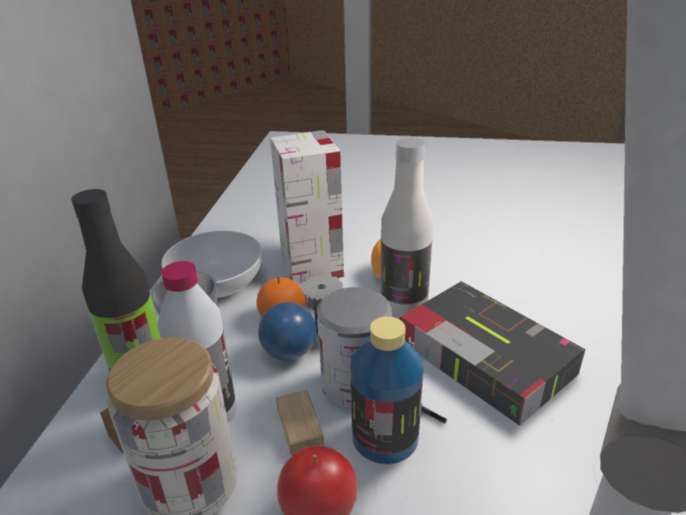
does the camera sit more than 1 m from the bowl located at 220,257 No
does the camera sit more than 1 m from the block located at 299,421 No
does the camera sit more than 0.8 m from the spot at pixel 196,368 No
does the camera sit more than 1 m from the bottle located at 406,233 No
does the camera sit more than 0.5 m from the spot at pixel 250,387 Yes
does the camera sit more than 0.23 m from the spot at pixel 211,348 Yes
